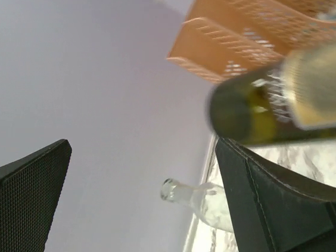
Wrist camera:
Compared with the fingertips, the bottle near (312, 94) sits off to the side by 11.6 cm to the right.
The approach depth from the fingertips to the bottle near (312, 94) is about 4.1 cm.
